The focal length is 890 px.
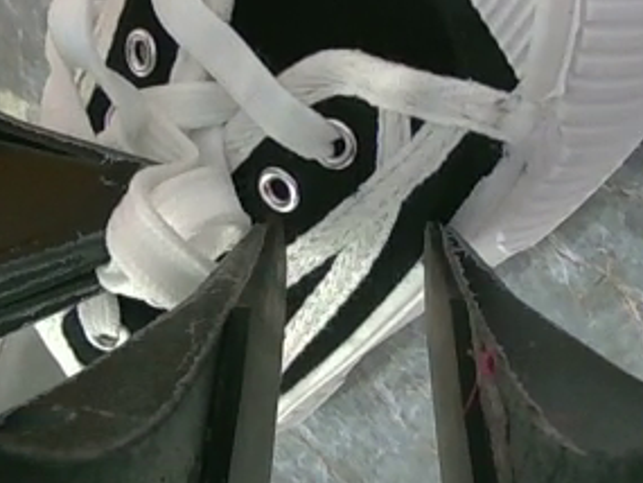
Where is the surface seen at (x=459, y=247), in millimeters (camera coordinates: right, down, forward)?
(21, 1, 132)

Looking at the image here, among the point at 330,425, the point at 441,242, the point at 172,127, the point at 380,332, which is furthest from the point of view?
the point at 330,425

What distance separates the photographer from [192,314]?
0.348 ft

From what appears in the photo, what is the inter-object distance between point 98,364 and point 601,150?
0.279 ft

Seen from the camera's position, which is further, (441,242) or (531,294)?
(531,294)

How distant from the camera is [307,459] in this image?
298mm

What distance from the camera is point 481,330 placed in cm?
9.8

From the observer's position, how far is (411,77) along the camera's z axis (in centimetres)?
13.1

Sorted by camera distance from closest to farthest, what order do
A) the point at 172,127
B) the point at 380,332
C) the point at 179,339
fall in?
the point at 179,339
the point at 172,127
the point at 380,332

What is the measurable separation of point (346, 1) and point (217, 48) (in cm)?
2.4

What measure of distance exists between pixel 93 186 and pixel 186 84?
2.4cm

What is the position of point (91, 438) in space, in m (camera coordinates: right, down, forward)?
(-0.017, 0.015, 0.070)

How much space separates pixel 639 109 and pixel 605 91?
12mm

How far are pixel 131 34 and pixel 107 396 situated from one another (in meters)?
0.096

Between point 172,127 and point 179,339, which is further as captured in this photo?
point 172,127

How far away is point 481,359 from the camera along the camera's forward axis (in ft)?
0.298

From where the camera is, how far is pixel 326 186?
0.494 feet

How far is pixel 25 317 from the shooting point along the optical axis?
5.79 inches

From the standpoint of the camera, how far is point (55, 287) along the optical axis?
0.145 metres

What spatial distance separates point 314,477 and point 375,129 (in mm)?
185

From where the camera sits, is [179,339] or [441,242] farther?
[441,242]

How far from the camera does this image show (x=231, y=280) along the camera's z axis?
4.65 inches

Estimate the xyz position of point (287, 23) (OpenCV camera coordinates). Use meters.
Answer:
(-0.006, -0.036, 0.142)
